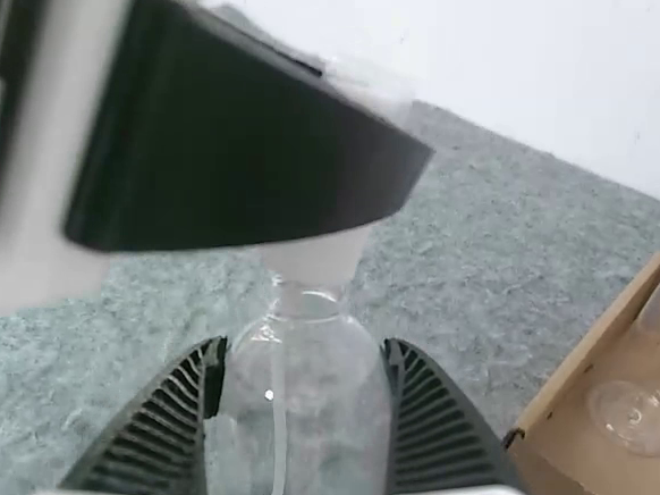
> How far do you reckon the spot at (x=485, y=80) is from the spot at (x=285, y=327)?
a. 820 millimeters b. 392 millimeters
b.
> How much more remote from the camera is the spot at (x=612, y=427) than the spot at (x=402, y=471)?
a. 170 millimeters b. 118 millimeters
a.
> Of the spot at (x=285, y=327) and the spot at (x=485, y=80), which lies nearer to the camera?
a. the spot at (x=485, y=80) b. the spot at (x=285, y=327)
b.
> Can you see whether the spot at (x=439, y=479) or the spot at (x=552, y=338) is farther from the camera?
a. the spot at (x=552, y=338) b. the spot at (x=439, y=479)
a.
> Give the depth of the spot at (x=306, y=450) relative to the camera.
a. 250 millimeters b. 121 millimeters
b.
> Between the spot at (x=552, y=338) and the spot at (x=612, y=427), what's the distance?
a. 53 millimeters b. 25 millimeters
a.
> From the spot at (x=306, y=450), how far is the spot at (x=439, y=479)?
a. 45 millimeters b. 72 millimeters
a.
